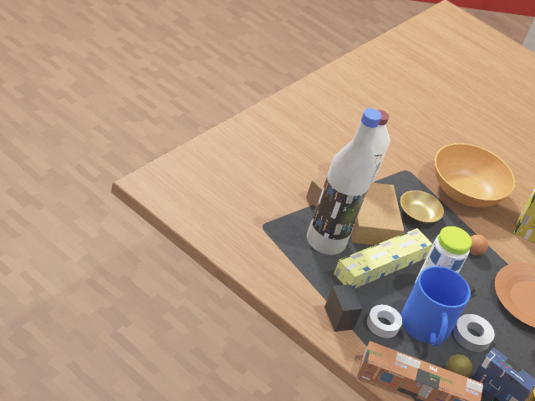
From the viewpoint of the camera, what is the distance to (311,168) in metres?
1.931

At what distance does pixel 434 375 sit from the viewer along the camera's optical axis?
155.9 cm

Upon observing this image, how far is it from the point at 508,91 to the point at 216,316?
1072 millimetres

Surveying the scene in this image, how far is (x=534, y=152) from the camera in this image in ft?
7.004

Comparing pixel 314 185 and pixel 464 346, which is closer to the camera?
pixel 464 346

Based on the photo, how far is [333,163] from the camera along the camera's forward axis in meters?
1.658

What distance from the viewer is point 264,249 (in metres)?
1.739

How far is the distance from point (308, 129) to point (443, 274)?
0.496m

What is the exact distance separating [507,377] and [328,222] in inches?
15.95

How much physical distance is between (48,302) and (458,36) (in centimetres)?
133.5

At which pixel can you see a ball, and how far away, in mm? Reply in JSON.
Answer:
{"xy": [460, 365], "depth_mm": 1586}

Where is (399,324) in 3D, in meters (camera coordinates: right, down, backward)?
(0.225, 0.212, -1.650)

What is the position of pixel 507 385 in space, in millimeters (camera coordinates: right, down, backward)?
(386, 298, -1555)

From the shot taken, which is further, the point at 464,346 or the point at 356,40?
the point at 356,40

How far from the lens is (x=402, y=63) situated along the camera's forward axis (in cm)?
228.3

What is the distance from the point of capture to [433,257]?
167.6 centimetres

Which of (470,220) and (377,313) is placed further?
(470,220)

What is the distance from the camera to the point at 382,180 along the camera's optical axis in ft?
6.397
